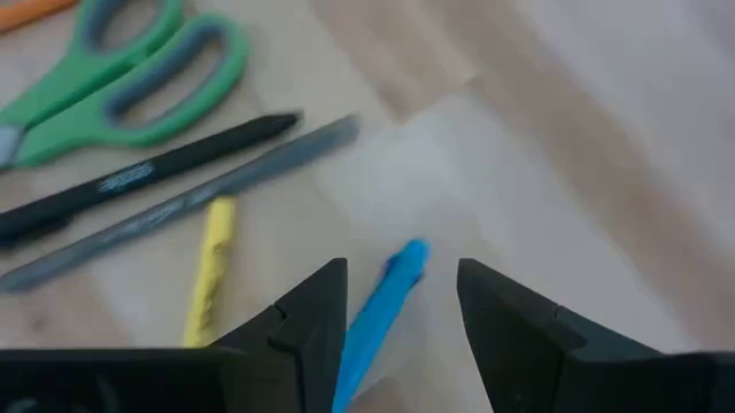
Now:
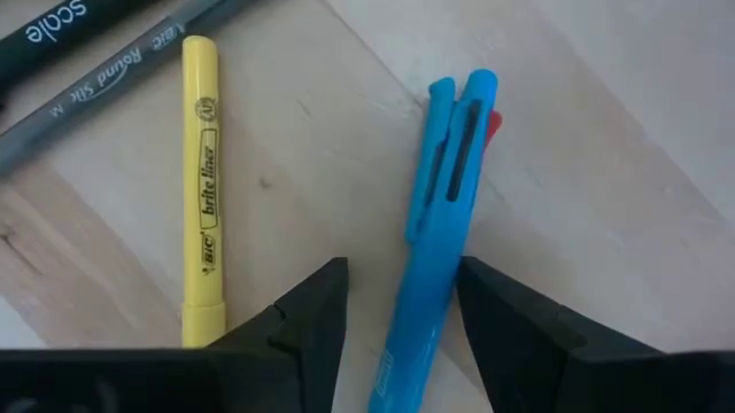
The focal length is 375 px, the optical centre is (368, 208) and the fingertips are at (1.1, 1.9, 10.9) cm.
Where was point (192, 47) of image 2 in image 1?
[220, 205]
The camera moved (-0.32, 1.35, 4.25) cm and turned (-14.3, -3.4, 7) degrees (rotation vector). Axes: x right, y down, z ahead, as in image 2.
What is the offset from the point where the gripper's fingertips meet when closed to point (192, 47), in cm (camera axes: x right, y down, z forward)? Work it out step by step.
In image 1: (220, 205)
Lens distortion: small
With the camera's turn undone = (220, 205) rotated by (14.3, 3.4, -7) degrees = (237, 128)
Disparity in y = 128 - 47 = 81 px
Pixels from centre = 128 - 208 = -80 px
Depth = (focal length * move down - pixels from centre * move ahead) / disparity = (375 * 1.35 - (-80) * 4.25) / 81 = (506.25 - (-340)) / 81 = 846.25 / 81 = 10.4 cm
Right of the camera = (x - centre x) * depth / focal length = (192 - 368) * 10.4 / 375 = -4.9 cm
Down from the camera = (y - centre y) * depth / focal length = (47 - 208) * 10.4 / 375 = -4.5 cm
Offset = (right, down, depth) - fingertips = (-4.9, -4.5, 10.4) - (1.1, 1.9, 10.9) = (-6.0, -6.4, -0.5) cm
Between the fingers? no
